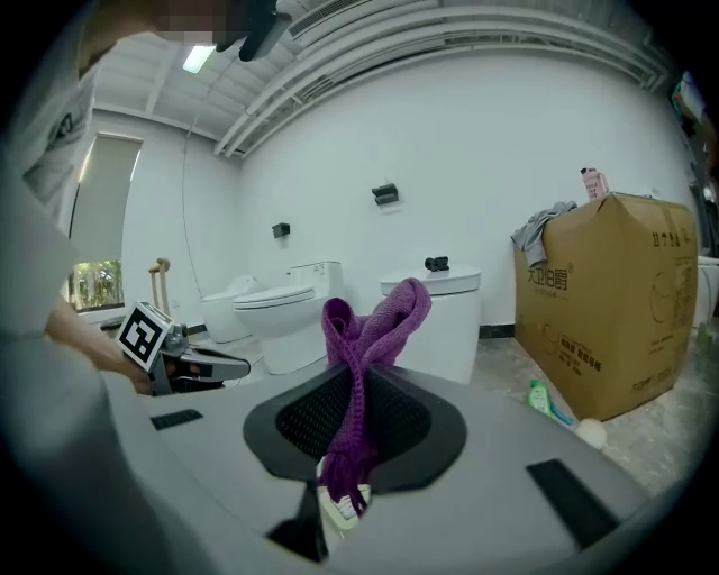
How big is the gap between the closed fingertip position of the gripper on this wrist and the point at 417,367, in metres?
0.447

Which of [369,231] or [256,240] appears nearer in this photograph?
[369,231]

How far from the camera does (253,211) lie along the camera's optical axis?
1.849 meters

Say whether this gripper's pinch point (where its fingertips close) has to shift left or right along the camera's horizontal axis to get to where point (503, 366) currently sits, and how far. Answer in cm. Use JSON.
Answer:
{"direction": "right", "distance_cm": 69.2}

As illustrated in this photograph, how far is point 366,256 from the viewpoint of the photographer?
127.5cm

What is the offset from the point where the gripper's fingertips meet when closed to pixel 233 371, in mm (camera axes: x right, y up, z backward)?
(-175, -67, -87)

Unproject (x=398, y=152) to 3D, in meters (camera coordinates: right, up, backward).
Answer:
(0.277, 1.006, -1.059)

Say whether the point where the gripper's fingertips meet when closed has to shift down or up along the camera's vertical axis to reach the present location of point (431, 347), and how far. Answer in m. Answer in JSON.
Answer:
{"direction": "down", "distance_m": 0.116}

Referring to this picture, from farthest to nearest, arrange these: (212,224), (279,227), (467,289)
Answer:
(212,224), (279,227), (467,289)

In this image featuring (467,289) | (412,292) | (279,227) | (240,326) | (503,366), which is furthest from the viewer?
(279,227)

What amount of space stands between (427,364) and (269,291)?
0.903 meters

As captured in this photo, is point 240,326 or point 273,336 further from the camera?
point 240,326

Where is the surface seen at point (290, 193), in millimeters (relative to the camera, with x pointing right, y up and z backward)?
(-727, 962, -1552)

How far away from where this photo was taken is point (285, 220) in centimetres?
161.1

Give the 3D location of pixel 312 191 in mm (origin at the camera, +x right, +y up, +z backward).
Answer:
(-447, 887, -1427)

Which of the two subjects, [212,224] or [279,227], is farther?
[212,224]

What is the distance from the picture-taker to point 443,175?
37.66 inches

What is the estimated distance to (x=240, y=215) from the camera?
198.4cm

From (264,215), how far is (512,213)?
2.317 m

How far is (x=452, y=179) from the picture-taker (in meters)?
0.935

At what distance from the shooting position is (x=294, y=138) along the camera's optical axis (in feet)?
4.803

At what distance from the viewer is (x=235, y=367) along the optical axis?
197 millimetres

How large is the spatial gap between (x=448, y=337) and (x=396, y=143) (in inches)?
54.48

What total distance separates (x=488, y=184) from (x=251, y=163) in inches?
109.21

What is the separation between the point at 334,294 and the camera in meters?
1.092

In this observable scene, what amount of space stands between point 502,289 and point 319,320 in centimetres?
117.7

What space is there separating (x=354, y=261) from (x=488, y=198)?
3.409ft
